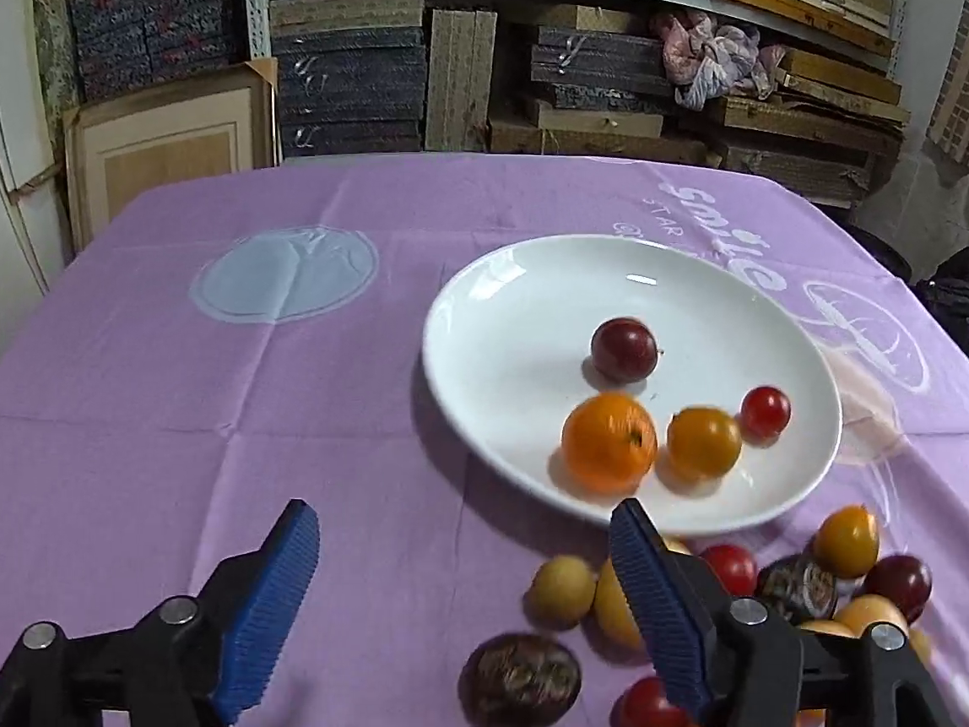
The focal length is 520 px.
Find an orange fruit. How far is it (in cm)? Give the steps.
Pixel: (611, 432)
Opposite edges: (609, 393), (609, 494)
Size in pixels = 494 - 393 = 101 px
Physical size: about 4.7 cm
Distance from the camera = focal length * physical size / size in pixels = 520 * 4.7 / 101 = 24.2 cm
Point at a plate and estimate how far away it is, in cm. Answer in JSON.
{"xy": [507, 367], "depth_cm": 31.0}
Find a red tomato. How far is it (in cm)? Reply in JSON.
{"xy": [733, 562], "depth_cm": 19.1}
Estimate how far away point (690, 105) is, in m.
1.111
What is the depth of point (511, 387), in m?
0.299
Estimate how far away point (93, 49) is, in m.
0.980
